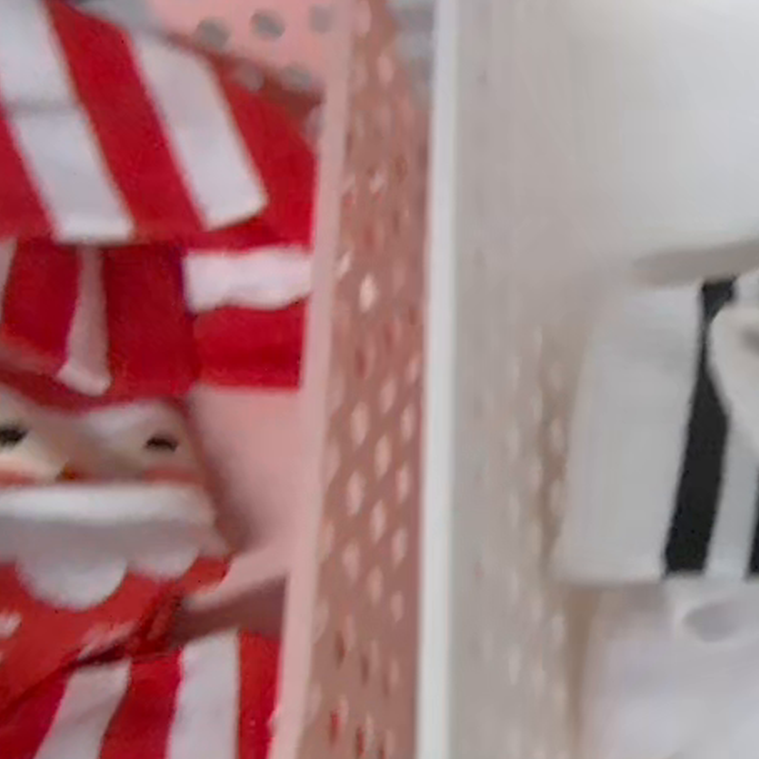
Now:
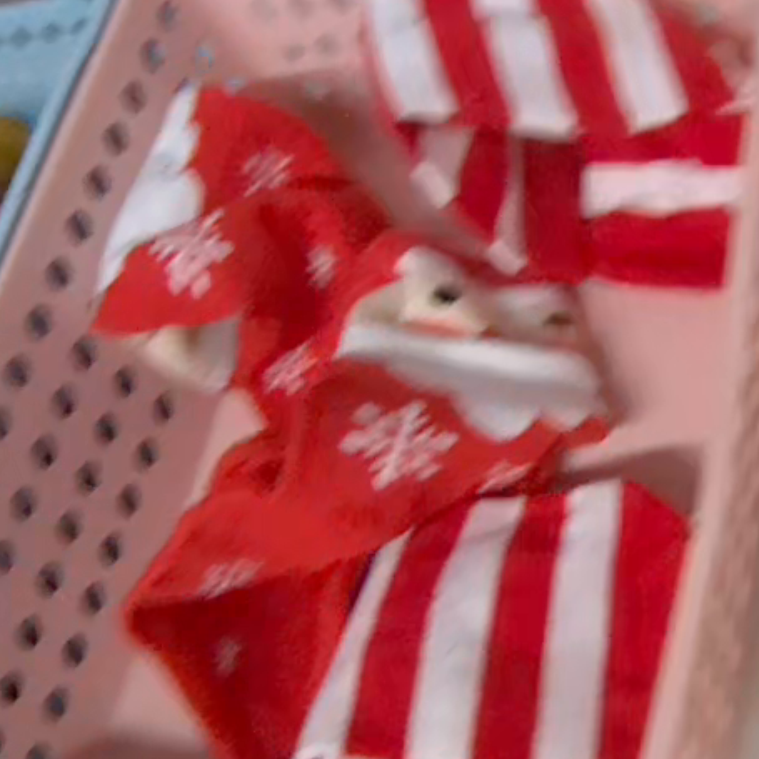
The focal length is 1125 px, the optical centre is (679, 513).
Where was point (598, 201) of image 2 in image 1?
[202, 293]
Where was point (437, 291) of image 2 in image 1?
out of view
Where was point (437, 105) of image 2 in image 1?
out of view
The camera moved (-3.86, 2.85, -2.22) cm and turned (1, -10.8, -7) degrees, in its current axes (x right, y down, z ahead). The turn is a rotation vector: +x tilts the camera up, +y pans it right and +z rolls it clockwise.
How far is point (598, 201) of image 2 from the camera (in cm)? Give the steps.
Same point in image 1: (202, 293)
Lens distortion: small, but non-square pixels can throw off triangulation
Depth by eye ~ 34.9 cm
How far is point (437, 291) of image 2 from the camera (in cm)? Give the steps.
Same point in image 1: out of view, so can't triangulate
Depth by eye ~ 31.6 cm
